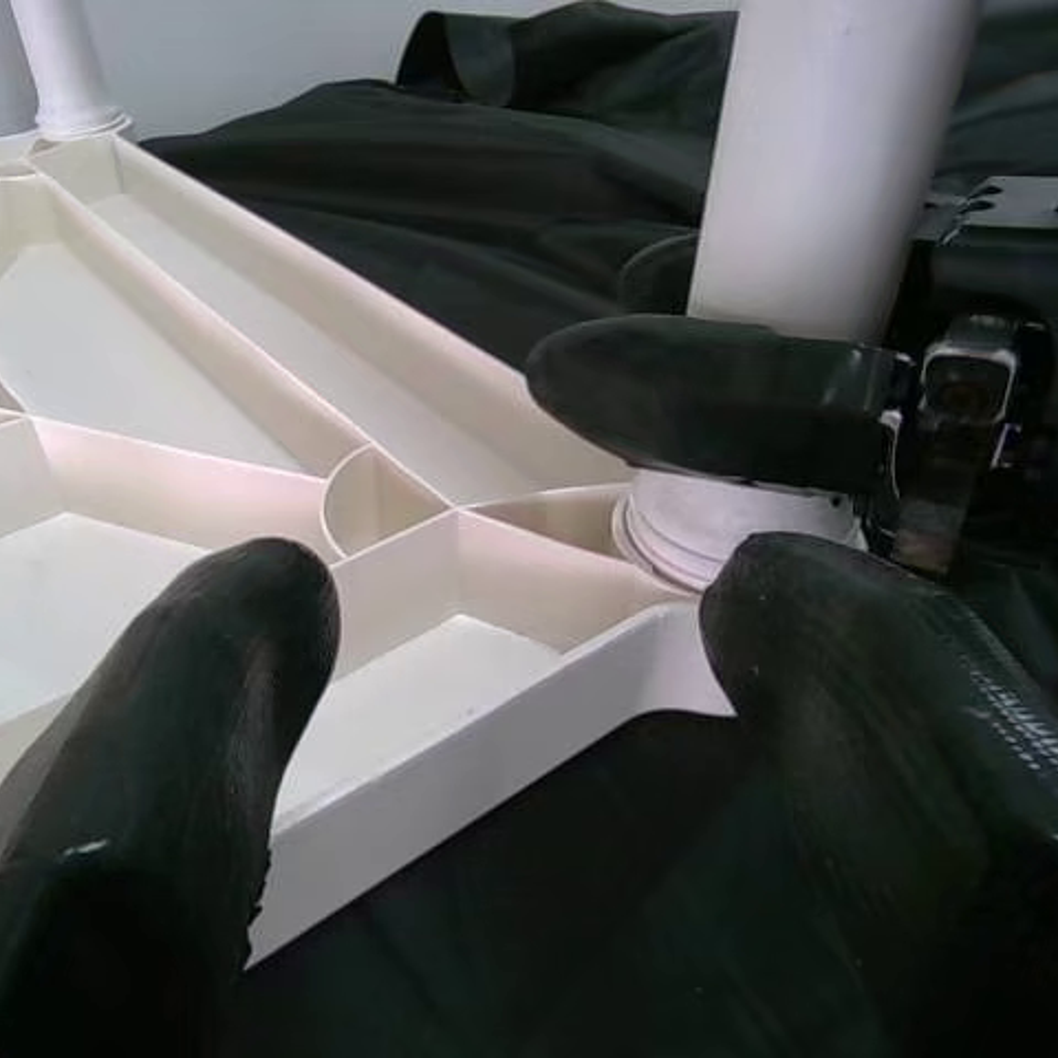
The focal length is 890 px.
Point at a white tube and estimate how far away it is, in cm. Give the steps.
Position in the image: (76, 104)
Endpoints: (31, 72), (98, 57)
Size in pixels = √((98 - 31)² + (72 - 57)²) = 69 px
Physical size ≈ 2.1 cm
Distance from the camera = focal length · physical size / size in pixels = 890 · 2.1 / 69 = 27.1 cm
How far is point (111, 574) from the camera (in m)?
0.141
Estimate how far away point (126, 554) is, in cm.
14.4
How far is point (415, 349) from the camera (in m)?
0.172
